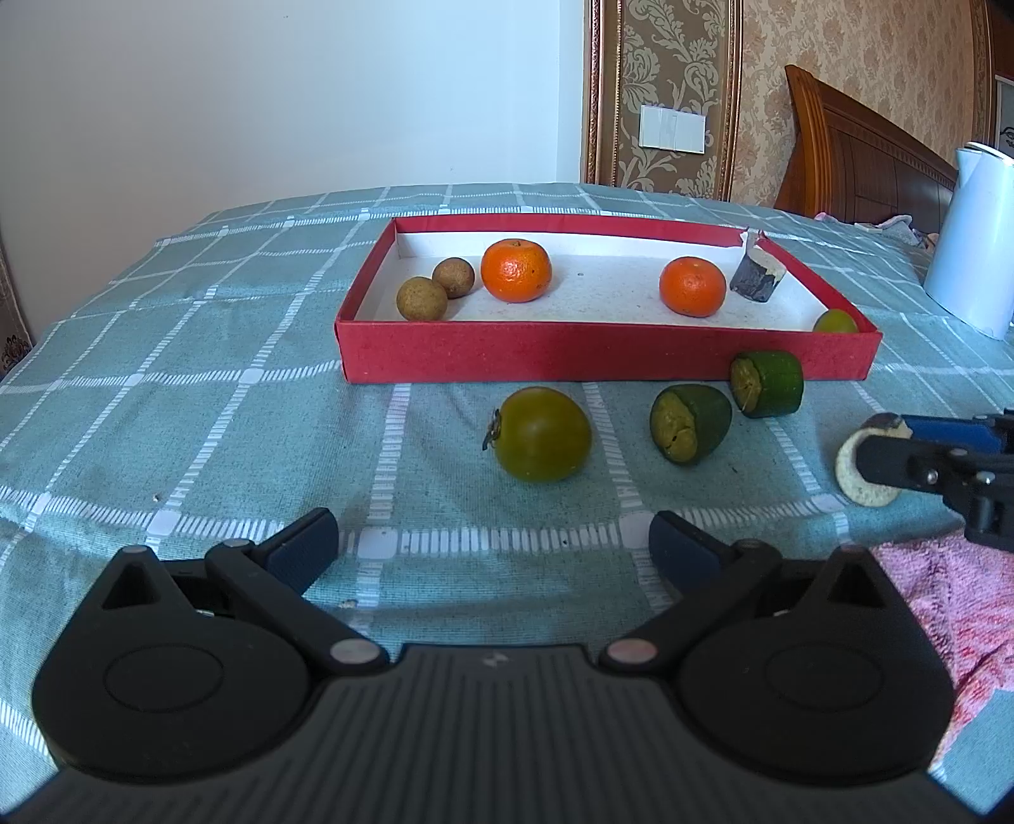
### Would the centre of the photo get closer to the wooden headboard @ (x=856, y=140) if the wooden headboard @ (x=856, y=140) were nudged slightly rightward?
No

### If the robot grabbed at the view's centre and missed the wooden headboard @ (x=856, y=140), on which side of the wooden headboard @ (x=856, y=140) did that attempt land, right or left?
Left

